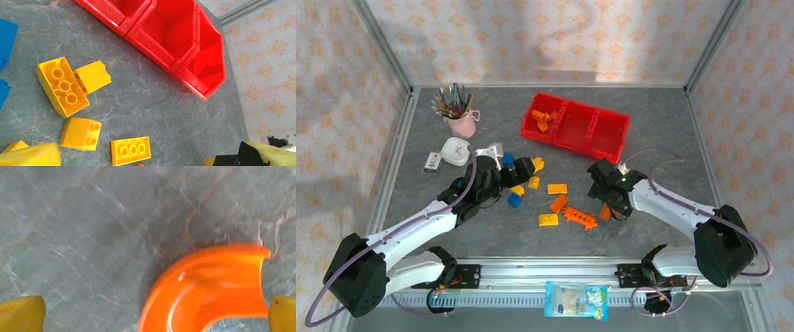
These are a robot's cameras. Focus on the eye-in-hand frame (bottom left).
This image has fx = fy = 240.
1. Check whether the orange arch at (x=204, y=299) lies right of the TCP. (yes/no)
yes
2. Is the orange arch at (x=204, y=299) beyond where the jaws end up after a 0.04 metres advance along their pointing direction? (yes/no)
no
